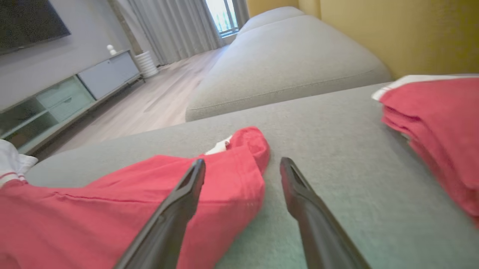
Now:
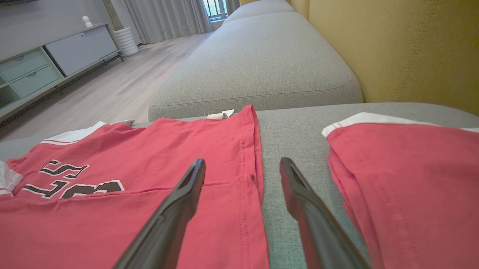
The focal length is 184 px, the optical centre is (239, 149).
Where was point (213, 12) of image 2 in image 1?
[224, 28]
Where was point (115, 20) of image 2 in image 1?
[135, 46]
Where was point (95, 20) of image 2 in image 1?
[118, 47]
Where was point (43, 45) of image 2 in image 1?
[76, 74]
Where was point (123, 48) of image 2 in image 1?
[144, 70]
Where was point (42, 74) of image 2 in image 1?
[76, 100]
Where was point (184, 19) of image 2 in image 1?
[197, 38]
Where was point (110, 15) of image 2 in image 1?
[130, 42]
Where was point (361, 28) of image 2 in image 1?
[382, 16]
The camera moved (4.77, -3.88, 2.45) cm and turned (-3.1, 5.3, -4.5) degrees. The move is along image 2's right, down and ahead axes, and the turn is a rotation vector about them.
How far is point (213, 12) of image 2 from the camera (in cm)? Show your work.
In image 1: (224, 28)
Lens distortion: small
Corrected for the turn = (224, 28) rotated by (3.1, -5.3, 4.5) degrees = (216, 10)
Parallax in x = 216 - 213 = 3 px, too small to triangulate
Depth ~ 305.2 cm
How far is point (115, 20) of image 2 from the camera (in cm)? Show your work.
In image 1: (135, 46)
Lens distortion: too large to triangulate
Depth ~ 257.8 cm
